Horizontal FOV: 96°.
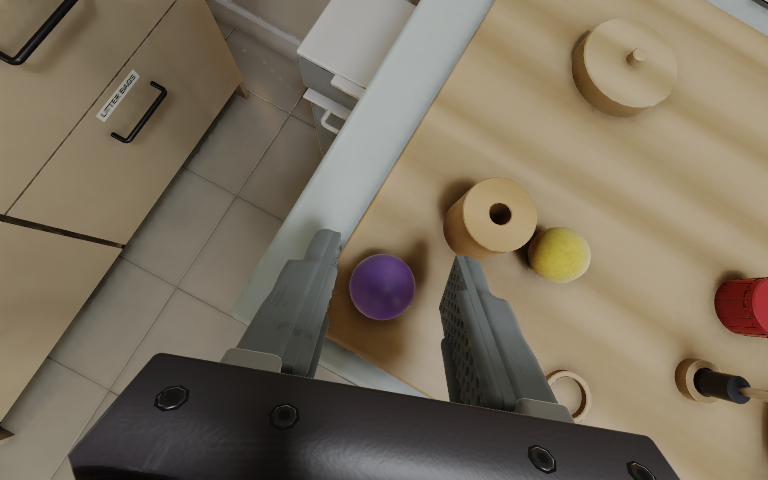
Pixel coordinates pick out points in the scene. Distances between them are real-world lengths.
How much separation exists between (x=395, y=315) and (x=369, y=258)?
3.1cm

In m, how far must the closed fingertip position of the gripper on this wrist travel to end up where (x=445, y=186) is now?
0.082

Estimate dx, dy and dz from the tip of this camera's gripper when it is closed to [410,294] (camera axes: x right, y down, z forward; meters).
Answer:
(0.009, 0.013, 0.018)

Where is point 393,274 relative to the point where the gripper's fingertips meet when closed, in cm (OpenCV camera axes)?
(0.1, 0.3, 1.4)

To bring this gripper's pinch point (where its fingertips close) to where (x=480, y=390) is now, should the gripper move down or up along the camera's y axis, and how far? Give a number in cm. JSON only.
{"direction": "down", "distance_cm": 2.7}

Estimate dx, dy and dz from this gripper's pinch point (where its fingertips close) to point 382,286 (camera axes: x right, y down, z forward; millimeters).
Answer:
(-4, 8, 11)

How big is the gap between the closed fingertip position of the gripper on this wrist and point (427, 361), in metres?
0.071

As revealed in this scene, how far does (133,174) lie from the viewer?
779 mm

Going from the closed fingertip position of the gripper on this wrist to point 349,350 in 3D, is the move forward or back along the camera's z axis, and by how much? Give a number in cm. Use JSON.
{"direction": "forward", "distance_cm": 4.0}

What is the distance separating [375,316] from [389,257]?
0.097 feet

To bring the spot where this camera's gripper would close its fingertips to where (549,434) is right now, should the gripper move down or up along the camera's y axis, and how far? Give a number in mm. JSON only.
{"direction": "down", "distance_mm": 22}

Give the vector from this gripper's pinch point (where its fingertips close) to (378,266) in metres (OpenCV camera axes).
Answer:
(-0.006, -0.001, 0.015)

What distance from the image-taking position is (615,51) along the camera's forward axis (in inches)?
8.81

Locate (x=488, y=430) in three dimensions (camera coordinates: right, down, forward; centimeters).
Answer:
(1.8, 3.3, 6.1)

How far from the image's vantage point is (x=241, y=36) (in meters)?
1.117

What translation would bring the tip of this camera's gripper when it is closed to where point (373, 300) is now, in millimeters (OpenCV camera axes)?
(-9, 15, 12)

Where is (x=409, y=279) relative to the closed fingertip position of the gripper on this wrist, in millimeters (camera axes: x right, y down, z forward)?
(9, 6, 19)

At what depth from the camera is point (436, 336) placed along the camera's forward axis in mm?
197

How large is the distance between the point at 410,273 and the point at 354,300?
0.101 feet

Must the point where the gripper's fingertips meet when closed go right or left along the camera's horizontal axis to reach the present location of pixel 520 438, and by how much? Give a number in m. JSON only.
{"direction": "right", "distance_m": 0.020}
